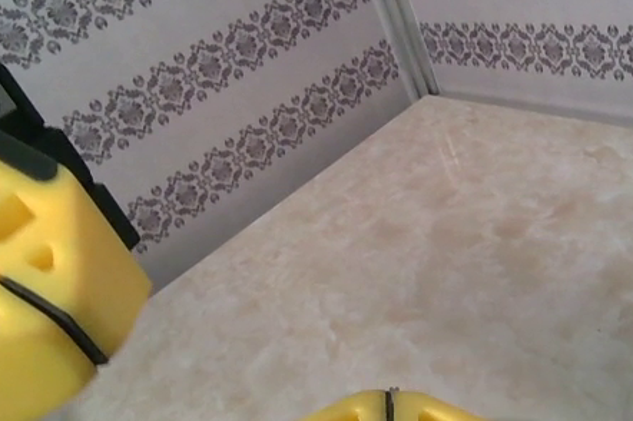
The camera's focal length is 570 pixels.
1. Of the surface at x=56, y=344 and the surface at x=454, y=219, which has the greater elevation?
surface at x=56, y=344
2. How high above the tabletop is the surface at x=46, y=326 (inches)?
13.0
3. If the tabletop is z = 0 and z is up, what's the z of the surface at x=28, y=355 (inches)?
12.8
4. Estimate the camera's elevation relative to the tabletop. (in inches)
14.7
